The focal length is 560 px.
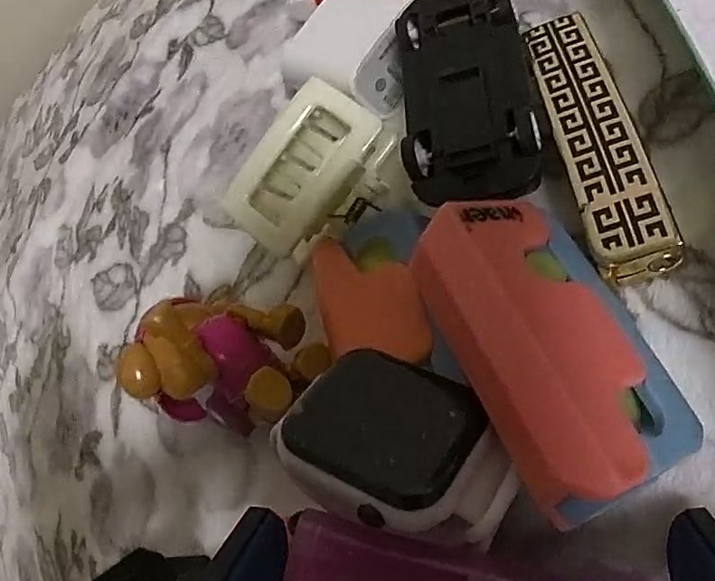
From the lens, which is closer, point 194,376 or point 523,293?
point 523,293

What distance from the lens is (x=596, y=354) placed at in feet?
0.313

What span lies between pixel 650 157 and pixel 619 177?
0.068ft

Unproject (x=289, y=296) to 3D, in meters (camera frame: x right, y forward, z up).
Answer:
(-0.023, 0.185, -0.002)

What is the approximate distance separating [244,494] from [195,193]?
0.133m

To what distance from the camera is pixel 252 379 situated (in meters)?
0.141

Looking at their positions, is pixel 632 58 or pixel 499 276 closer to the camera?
pixel 499 276

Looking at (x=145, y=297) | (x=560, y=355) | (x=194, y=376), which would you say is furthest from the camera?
(x=145, y=297)

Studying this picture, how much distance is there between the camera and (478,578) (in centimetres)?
9.9

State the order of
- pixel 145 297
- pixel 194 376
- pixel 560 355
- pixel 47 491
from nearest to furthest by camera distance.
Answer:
pixel 560 355 < pixel 194 376 < pixel 145 297 < pixel 47 491

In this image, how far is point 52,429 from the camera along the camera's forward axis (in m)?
0.278

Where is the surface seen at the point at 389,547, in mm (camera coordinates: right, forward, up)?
(5, 105, -52)

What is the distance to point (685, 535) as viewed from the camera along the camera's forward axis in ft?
0.278

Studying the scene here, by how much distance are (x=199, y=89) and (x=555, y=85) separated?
203 millimetres

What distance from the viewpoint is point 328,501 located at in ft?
0.332

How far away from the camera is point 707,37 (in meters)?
0.122

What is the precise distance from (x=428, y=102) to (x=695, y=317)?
0.086 metres

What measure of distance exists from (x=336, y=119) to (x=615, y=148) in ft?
0.264

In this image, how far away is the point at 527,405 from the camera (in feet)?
0.297

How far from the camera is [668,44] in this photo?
0.430ft

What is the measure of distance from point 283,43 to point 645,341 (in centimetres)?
20.5

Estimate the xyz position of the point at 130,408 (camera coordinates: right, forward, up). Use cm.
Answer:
(-10.2, 22.8, -4.8)

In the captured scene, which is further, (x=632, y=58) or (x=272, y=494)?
(x=272, y=494)
